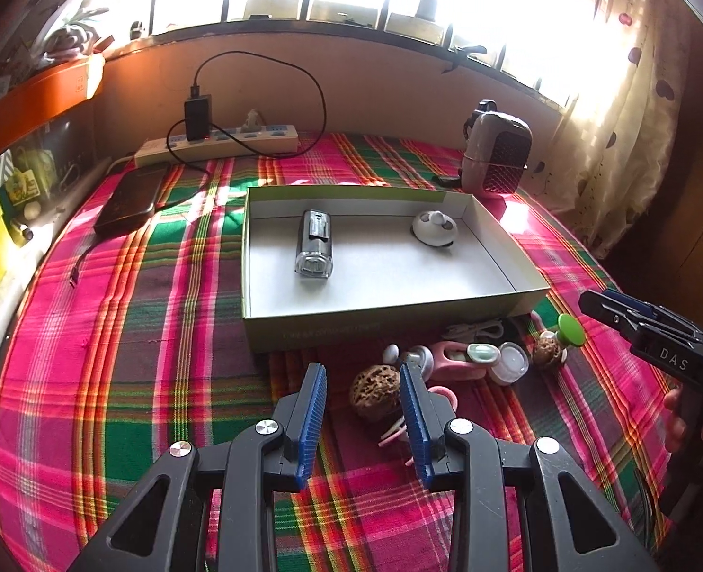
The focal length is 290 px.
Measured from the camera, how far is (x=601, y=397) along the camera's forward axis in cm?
17.6

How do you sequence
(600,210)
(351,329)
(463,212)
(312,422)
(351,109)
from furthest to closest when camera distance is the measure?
(600,210)
(351,109)
(463,212)
(351,329)
(312,422)

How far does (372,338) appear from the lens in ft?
0.607

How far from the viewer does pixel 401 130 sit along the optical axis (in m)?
0.532

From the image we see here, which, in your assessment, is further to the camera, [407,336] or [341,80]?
[341,80]

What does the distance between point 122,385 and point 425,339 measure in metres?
0.208

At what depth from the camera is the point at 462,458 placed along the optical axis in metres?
0.065

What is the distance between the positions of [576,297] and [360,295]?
0.857 feet

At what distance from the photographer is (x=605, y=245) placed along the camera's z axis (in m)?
0.621

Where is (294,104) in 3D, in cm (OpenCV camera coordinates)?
(-10.6, -32.7, 44.8)

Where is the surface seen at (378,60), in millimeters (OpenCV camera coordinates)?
(45, -410, 414)

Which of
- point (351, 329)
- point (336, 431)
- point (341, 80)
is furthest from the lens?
point (341, 80)

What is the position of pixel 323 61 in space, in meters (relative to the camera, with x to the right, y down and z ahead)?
(-0.052, -0.393, 0.399)

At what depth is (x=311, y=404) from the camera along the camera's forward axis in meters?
0.090

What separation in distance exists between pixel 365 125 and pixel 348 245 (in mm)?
380

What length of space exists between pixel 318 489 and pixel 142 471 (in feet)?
0.326

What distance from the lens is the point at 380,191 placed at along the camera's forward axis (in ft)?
0.899

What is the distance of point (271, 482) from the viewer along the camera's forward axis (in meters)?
0.064

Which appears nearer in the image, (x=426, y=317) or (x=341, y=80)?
(x=426, y=317)

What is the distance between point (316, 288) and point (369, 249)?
68 millimetres

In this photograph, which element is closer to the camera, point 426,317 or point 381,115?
point 426,317

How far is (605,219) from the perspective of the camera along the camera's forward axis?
58.2 centimetres

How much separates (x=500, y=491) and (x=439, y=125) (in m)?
0.642
